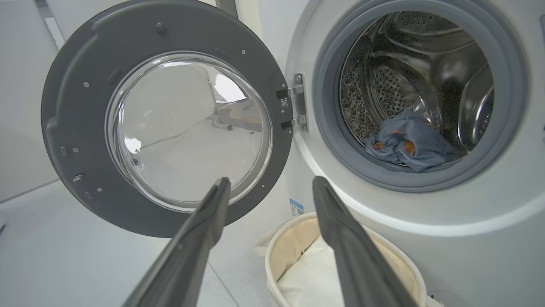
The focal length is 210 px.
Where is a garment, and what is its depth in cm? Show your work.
Pixel: (409, 144)
Endpoints: (382, 121), (428, 167)
Size in pixels = √((428 - 382)² + (167 - 121)²) = 65 px
True size ≈ 13.4 cm
Depth = focal length · true size / size in pixels = 210 · 13.4 / 65 = 43.3 cm
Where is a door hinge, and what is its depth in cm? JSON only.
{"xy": [294, 92], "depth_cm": 50.2}
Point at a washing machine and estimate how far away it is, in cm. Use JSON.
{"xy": [184, 105], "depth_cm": 40.4}
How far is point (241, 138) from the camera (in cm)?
47.5
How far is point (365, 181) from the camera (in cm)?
47.4
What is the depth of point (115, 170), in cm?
36.1
